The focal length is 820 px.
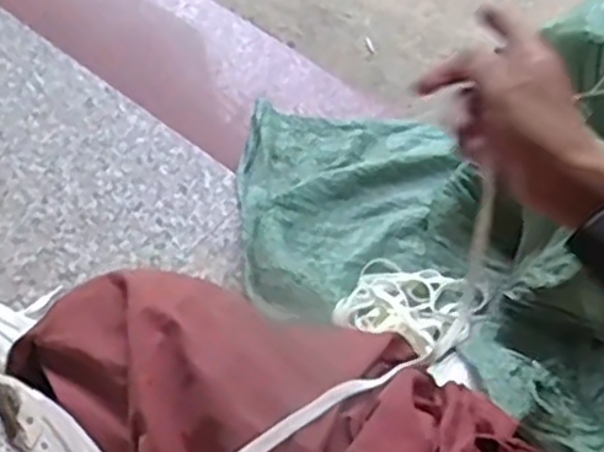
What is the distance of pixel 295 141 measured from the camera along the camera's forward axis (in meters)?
1.083

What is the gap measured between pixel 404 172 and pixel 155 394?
2.141ft

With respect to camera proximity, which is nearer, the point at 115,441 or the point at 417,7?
the point at 115,441

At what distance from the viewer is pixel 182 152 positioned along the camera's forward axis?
42.14 inches

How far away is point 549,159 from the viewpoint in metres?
0.473

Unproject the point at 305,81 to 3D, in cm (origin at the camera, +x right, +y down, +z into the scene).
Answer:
(0.5, -20.5, 115.0)

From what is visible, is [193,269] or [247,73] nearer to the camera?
[193,269]

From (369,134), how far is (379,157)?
4.4 cm

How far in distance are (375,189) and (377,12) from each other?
418mm

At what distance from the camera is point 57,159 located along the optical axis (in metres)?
1.070

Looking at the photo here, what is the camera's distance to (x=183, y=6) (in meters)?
1.222

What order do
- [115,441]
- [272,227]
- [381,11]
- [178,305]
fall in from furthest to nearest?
[381,11], [272,227], [178,305], [115,441]

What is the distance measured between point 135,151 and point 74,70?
0.179 m

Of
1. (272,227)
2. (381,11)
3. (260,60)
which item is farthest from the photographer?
(381,11)

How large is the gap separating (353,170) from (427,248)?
0.452 feet

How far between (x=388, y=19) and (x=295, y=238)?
0.499m

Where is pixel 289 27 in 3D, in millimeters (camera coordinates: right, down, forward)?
(-19, -303, 1230)

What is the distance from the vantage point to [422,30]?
4.217 ft

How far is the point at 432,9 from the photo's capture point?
1334mm

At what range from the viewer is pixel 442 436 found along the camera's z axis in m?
0.472

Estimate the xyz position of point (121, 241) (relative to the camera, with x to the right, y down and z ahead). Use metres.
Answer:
(-0.222, 0.019, 1.003)

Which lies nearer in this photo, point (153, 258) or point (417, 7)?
point (153, 258)

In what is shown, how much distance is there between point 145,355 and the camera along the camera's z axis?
45.0 cm
